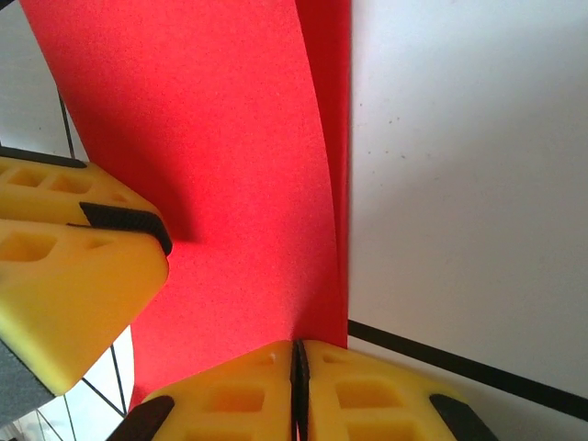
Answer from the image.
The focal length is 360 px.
1. Work out how far the point at (137, 130) is from the point at (250, 16). Use inches. Tell me briefly.
roughly 2.1 inches
2. Of the point at (54, 153) and the point at (250, 16), which lies nearer to the camera? Tell me briefly.
The point at (250, 16).
3. I need to know which of the point at (238, 401) and the point at (137, 130) is farther from the camera. Answer in a sentence.
That's the point at (137, 130).
4. Do you think the point at (305, 367) or the point at (218, 276) is closer to the camera? Tell me briefly.
Going with the point at (305, 367).
5. Checking: how far is the point at (122, 234) from my camera right now? Use inches. Answer in a sentence.
It's 3.7 inches away.
6. Distance from the point at (238, 401) to the point at (218, 276)? Use inches. Tell me briefly.
~1.6 inches
